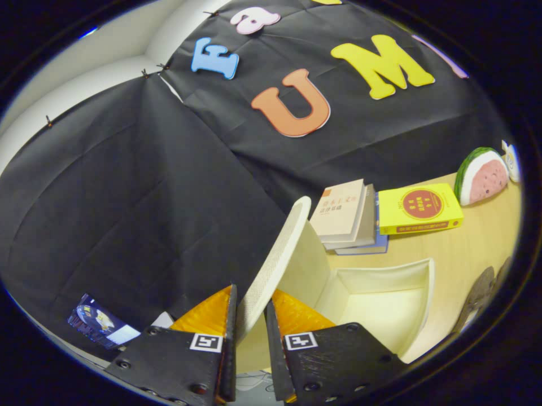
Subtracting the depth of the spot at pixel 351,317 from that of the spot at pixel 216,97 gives 49.7 centimeters.
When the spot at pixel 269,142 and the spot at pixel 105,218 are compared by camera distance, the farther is the spot at pixel 269,142.
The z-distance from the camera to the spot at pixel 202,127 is 85.6 centimeters.
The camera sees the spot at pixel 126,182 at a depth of 62.8 centimeters.
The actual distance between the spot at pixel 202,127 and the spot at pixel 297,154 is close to 53.4 centimeters.
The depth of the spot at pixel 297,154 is 84.5 centimeters.
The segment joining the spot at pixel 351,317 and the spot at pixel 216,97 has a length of 118.5 centimeters.
